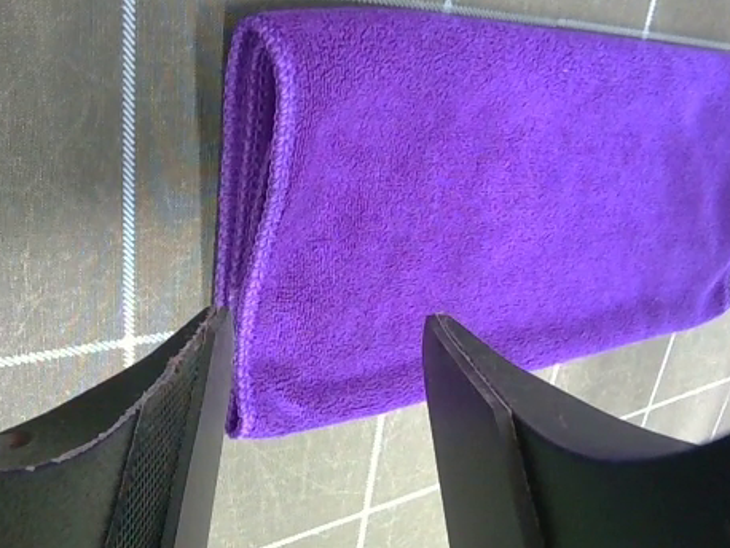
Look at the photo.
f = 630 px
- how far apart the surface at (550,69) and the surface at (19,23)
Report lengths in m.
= 0.17
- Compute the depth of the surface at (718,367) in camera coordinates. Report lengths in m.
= 0.44
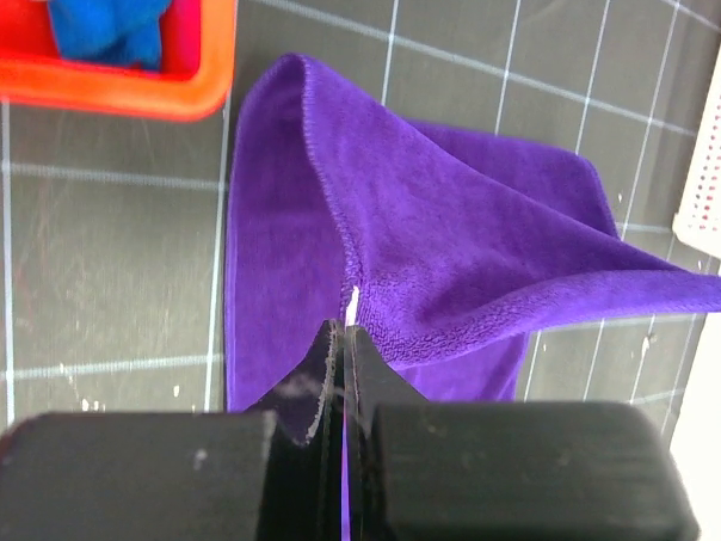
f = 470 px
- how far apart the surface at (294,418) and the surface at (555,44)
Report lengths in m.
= 0.41
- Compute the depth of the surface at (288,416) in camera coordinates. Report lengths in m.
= 0.08
